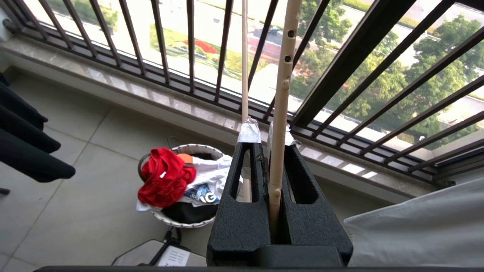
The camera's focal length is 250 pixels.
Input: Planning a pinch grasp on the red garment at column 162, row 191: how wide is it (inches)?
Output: About 7.6 in.
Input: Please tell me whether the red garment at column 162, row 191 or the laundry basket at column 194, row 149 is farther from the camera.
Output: The laundry basket.
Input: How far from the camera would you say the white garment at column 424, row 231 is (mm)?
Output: About 655 mm.
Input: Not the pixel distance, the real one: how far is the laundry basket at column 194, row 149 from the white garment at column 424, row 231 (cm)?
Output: About 85.9 cm.
